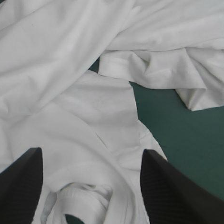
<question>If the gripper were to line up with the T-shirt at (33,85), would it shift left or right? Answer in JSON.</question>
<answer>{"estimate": "left"}</answer>
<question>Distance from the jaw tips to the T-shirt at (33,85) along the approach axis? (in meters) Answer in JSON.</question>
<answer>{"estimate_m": 0.139}</answer>
